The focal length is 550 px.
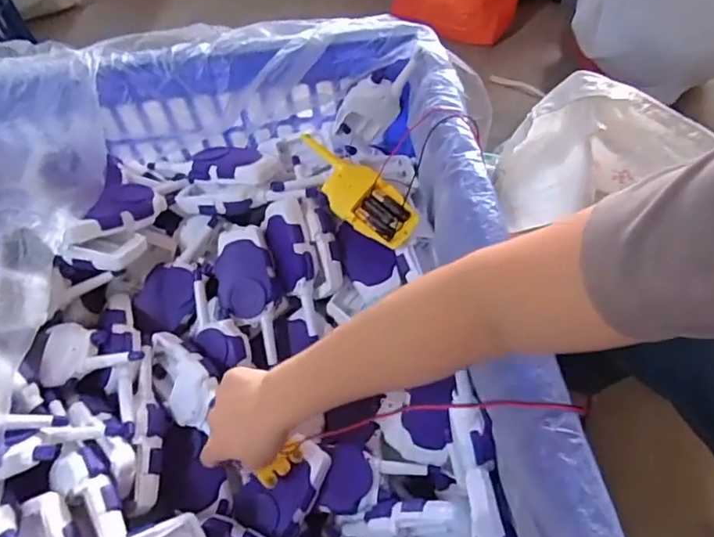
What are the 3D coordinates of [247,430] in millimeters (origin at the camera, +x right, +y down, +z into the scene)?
(-88, 130, 470)

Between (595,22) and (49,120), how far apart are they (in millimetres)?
922

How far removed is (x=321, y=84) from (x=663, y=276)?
503 mm

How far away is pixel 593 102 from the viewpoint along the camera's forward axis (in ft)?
1.335

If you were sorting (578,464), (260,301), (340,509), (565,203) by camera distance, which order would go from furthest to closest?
(260,301), (340,509), (565,203), (578,464)

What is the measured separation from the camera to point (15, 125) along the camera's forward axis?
640mm

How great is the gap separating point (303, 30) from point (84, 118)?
0.896 feet

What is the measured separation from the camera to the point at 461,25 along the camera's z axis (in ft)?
3.997

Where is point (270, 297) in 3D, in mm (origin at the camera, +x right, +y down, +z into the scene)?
(-94, 29, 626)

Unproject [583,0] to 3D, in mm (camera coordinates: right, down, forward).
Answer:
(419, -495, 954)

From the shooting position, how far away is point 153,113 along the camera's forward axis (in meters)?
0.650

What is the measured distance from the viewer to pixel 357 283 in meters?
0.640

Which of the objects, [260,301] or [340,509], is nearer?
[340,509]

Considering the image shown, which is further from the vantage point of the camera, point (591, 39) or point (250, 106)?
point (591, 39)

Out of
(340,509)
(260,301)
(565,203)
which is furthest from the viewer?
(260,301)

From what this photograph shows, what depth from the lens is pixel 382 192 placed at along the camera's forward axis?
61.9 centimetres

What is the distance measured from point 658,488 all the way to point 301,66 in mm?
715

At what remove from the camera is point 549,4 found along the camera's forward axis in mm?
1317

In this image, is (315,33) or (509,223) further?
(315,33)

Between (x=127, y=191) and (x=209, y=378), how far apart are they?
0.791 ft

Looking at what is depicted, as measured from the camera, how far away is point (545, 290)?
1.028 ft

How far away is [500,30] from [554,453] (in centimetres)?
114.9

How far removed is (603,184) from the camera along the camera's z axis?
587 millimetres
